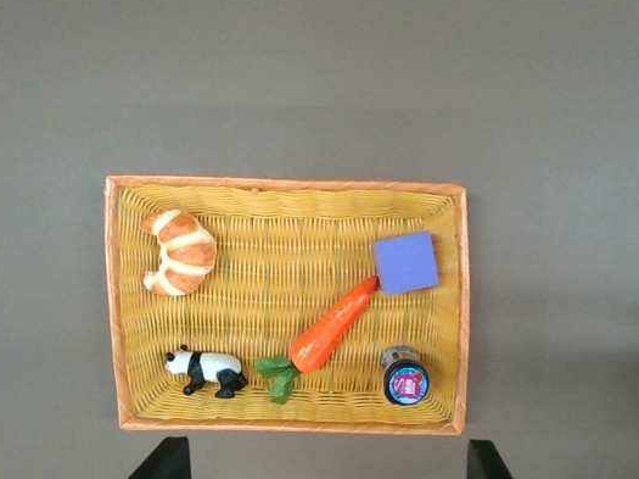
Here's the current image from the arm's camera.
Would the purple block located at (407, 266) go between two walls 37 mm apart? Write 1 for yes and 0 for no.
0
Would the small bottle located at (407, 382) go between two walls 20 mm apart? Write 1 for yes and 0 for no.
0
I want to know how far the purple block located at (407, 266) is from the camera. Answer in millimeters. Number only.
519
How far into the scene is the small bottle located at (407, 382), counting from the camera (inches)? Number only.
19.9
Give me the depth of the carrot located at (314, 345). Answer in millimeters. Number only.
545
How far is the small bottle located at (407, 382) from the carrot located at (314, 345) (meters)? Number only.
0.115
